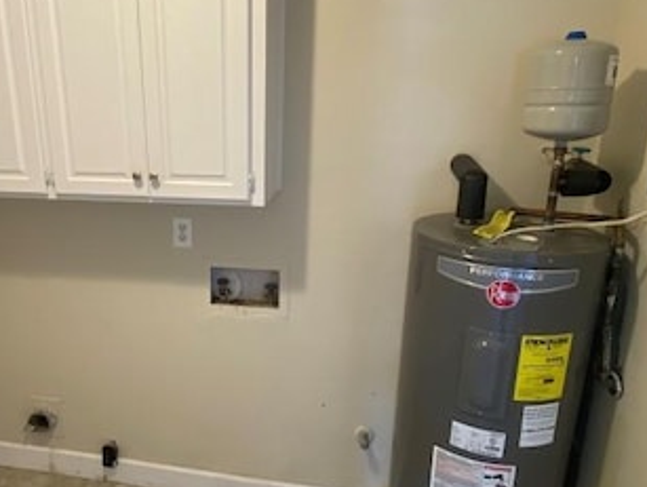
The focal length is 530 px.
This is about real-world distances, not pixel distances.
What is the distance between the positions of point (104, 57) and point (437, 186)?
113 cm

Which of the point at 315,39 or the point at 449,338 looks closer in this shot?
the point at 449,338

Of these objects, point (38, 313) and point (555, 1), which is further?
point (38, 313)

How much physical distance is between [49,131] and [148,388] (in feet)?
3.67

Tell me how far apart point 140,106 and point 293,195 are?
61cm

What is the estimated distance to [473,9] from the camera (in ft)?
5.59

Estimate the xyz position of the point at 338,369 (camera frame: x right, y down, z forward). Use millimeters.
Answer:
(30, 481, 2012)

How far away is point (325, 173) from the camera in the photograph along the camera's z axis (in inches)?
72.3

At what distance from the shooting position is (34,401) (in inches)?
83.5

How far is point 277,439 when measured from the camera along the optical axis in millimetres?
2100

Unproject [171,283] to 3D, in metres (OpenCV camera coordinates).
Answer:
(-0.61, 0.16, 1.97)

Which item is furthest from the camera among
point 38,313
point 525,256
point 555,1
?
point 38,313

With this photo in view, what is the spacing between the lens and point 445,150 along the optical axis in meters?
1.80

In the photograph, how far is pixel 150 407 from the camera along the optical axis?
82.9 inches

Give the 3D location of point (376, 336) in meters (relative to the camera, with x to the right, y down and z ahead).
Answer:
(0.16, 0.34, 1.97)

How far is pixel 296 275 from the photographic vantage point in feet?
6.35

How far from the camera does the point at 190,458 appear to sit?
215 centimetres

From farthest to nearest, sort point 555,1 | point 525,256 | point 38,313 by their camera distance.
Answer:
point 38,313
point 555,1
point 525,256

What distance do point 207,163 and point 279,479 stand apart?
53.7 inches

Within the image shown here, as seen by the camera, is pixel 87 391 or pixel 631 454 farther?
pixel 87 391

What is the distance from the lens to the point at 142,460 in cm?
216

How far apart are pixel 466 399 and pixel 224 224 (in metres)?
0.98

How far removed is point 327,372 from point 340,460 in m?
0.38
